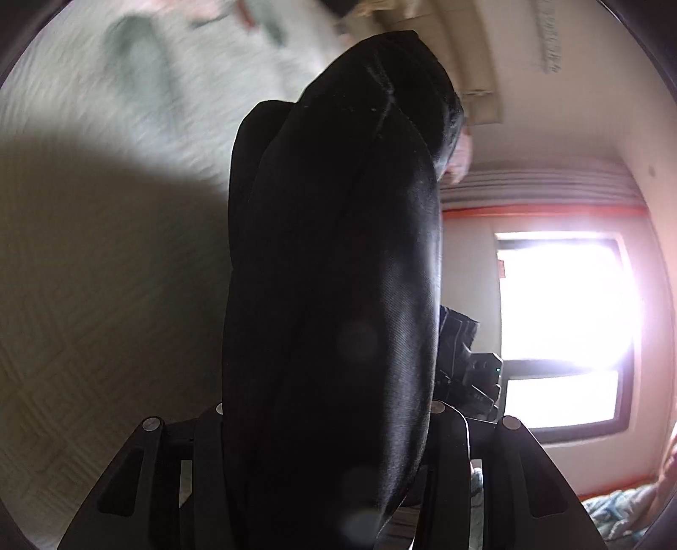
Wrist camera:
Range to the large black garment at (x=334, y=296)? 5.7 cm
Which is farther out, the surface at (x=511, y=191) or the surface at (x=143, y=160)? The surface at (x=511, y=191)
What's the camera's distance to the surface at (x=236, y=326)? 6.4 cm
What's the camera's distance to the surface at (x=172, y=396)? 14.4 cm
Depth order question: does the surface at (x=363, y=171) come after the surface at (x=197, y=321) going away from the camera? No
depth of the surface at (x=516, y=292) 163.4 cm
